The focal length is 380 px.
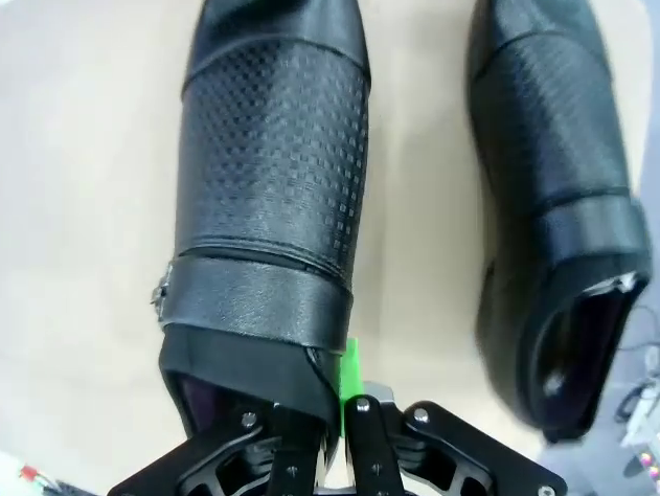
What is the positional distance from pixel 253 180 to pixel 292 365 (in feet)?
0.179

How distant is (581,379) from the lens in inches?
6.61

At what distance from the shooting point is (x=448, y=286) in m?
0.230

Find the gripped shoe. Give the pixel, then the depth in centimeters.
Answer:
[272, 175], 11.0 centimeters

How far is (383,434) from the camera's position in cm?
8.7

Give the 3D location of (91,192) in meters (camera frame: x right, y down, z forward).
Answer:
(-0.158, -0.038, 0.215)

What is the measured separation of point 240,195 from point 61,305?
0.250 metres

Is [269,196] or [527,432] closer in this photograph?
[269,196]

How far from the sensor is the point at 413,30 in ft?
0.562

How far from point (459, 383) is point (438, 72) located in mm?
215

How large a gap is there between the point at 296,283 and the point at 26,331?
1.084 ft

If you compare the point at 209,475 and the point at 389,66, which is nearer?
the point at 209,475

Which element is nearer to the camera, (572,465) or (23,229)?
(23,229)

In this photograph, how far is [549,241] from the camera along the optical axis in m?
0.134

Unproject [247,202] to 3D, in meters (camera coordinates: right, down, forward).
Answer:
(-0.024, -0.013, 0.109)

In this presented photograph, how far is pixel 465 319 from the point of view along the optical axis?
23.9 centimetres

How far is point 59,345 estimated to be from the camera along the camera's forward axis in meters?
0.274

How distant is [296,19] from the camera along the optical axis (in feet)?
0.374
